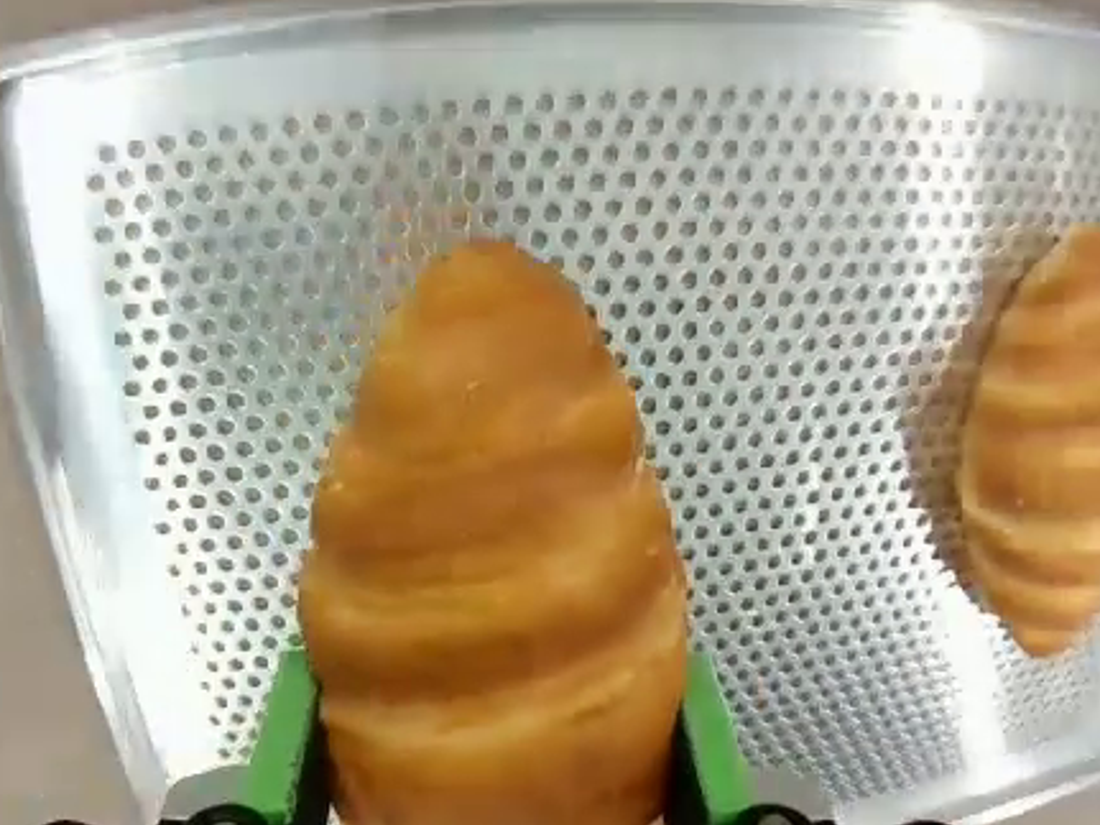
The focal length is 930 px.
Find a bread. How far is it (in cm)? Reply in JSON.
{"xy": [488, 581], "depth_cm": 11.2}
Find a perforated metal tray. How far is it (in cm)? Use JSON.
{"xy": [795, 185], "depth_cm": 23.7}
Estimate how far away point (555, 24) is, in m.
0.21
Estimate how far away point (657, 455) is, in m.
0.27
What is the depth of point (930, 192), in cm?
24.2
